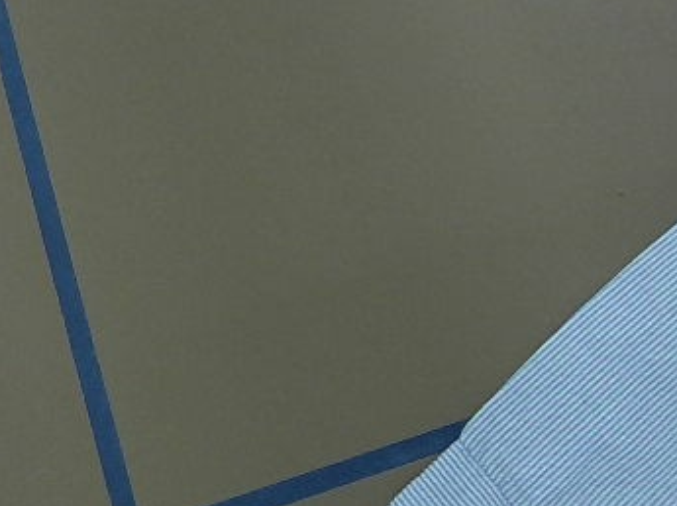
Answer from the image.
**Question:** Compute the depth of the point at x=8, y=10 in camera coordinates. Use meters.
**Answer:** 0.437 m

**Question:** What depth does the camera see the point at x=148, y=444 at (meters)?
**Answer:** 0.400 m

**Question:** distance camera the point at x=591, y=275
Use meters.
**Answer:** 0.420 m

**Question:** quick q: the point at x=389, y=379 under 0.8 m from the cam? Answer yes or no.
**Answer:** yes

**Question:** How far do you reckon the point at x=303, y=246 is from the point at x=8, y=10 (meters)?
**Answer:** 0.184 m

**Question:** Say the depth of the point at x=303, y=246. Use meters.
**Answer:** 0.418 m

